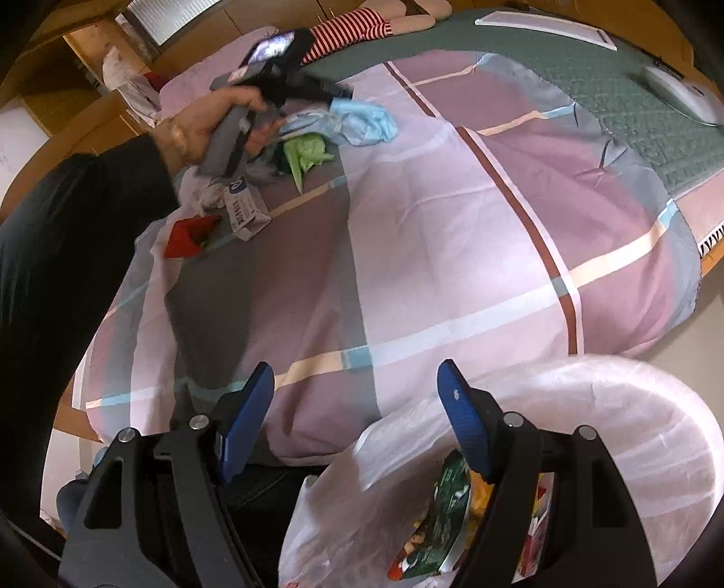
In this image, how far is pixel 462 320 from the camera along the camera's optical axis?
0.185 metres

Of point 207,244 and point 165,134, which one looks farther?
point 207,244

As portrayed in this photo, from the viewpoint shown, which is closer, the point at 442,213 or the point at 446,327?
the point at 446,327

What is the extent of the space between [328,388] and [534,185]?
0.250 meters

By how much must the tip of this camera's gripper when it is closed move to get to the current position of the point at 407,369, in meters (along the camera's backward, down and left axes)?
(-0.057, 0.016, -0.032)

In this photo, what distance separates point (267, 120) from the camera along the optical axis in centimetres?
25.8

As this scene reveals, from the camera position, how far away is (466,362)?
6.83 inches

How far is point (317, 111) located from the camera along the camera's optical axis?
28.6 centimetres

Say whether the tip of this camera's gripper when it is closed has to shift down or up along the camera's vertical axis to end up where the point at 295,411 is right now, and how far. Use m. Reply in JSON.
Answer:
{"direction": "down", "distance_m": 0.057}

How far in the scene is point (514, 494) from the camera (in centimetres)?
4.5

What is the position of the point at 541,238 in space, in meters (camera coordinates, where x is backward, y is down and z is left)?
(-0.184, -0.044, -0.145)

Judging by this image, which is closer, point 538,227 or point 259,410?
point 259,410

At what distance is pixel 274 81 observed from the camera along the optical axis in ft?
0.715

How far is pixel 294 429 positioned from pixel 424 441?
0.417 ft

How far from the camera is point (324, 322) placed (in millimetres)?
220

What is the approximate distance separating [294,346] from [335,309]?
46mm

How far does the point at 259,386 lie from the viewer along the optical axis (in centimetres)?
10.1

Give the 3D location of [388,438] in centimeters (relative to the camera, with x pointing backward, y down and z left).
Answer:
(-12.4, 7.2, -1.5)

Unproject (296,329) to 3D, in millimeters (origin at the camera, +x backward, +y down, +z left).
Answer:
(-229, 31, 53)

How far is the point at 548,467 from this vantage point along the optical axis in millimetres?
60

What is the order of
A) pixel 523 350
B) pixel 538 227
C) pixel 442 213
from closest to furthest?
pixel 523 350 < pixel 538 227 < pixel 442 213

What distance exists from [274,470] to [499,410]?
26.2 centimetres

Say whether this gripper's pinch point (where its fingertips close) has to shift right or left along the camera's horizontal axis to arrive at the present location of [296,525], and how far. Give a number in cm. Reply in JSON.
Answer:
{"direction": "left", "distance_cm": 3.9}

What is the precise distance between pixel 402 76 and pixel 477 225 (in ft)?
1.331

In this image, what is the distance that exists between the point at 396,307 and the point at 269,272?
143mm

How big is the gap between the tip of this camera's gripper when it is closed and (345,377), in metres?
0.076

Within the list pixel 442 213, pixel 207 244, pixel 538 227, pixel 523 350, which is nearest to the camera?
pixel 523 350
